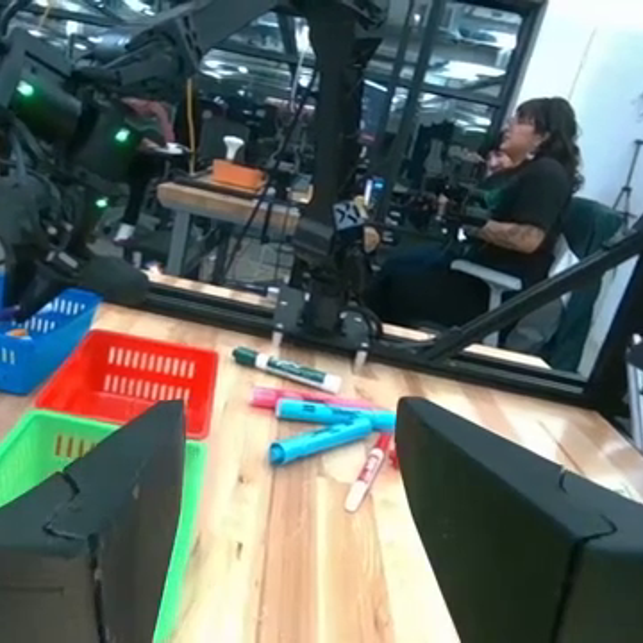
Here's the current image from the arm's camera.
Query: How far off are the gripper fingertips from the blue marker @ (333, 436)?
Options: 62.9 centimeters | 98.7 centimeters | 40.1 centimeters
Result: 40.1 centimeters
